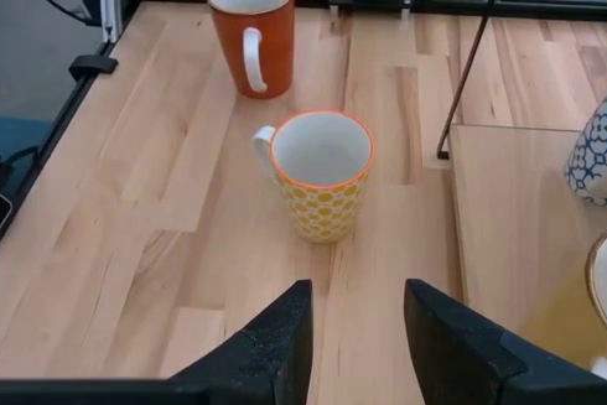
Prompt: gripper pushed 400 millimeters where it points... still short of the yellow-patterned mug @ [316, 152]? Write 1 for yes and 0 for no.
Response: 0

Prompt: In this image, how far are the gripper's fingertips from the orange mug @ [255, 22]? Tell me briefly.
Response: Looks like 384 millimeters.

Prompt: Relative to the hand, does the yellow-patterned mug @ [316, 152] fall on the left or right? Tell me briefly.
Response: Hmm, left.

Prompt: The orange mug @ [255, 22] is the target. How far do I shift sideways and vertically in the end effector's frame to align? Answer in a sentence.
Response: It's 82 millimeters to the left and 107 millimeters up in the gripper's frame.

